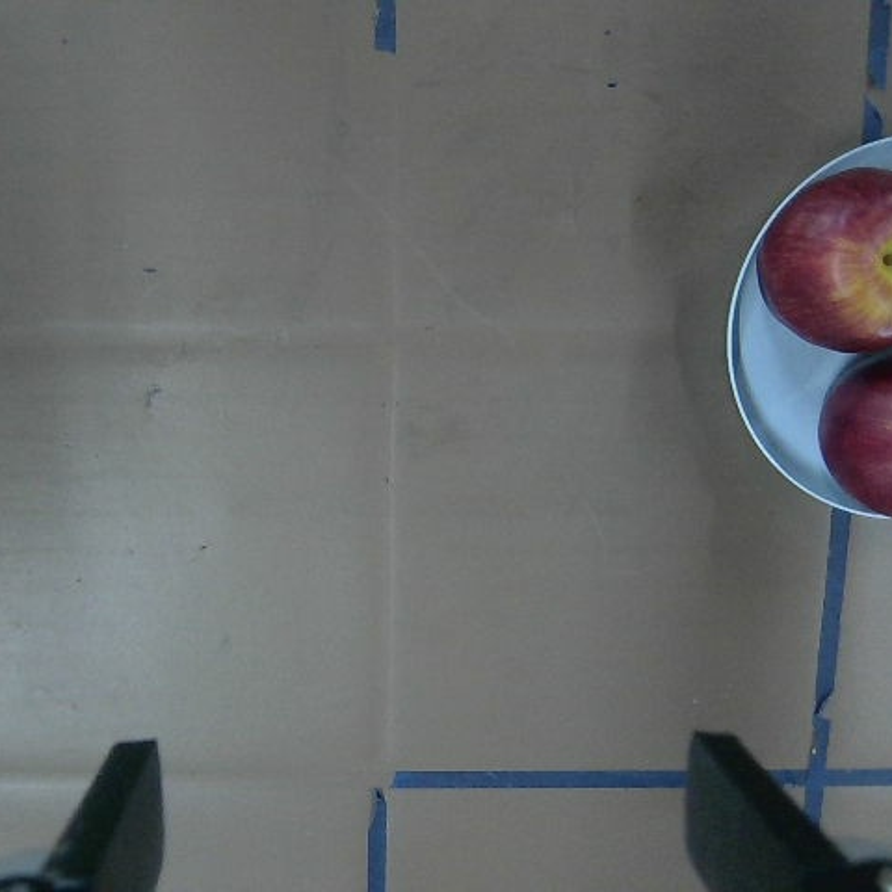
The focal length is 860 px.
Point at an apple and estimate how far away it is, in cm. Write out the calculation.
Position in the image: (853, 255)
Endpoints: (851, 170), (851, 350)
Size in the image = 350 − 170 = 180 px
Actual size ≈ 7.7 cm
Distance = focal length × actual size ÷ size in the image = 860 × 7.7 ÷ 180 = 36.8 cm
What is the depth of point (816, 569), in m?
0.449
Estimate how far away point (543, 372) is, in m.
0.433
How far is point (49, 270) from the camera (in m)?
0.423
